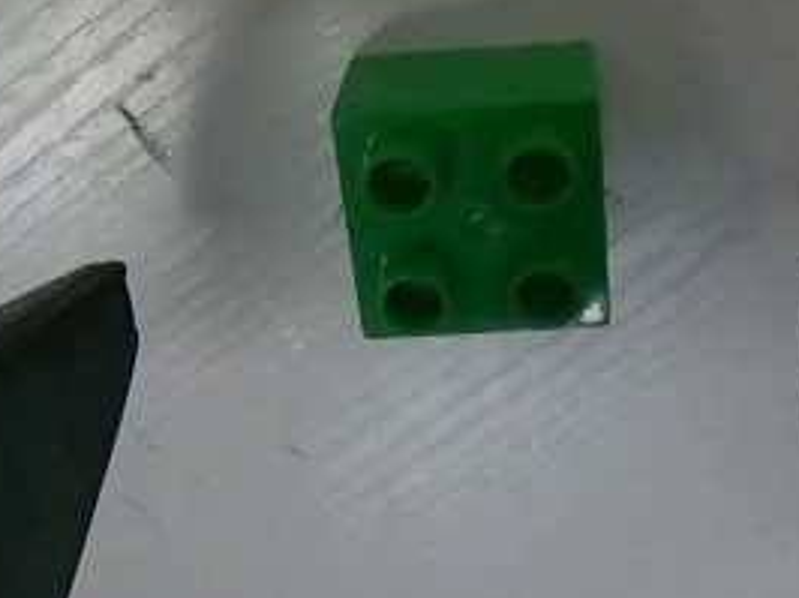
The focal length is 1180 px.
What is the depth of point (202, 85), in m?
0.15
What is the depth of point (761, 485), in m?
0.18
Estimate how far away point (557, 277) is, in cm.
14.2
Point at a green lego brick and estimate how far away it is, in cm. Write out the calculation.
Position in the image: (467, 148)
Opposite edges: (462, 52), (478, 331)
Apparent span = √((478 − 462)² + (331 − 52)²) = 279 px
True span ≈ 3.4 cm
Depth = focal length × true span ÷ apparent span = 1180 × 3.4 ÷ 279 = 14.4 cm
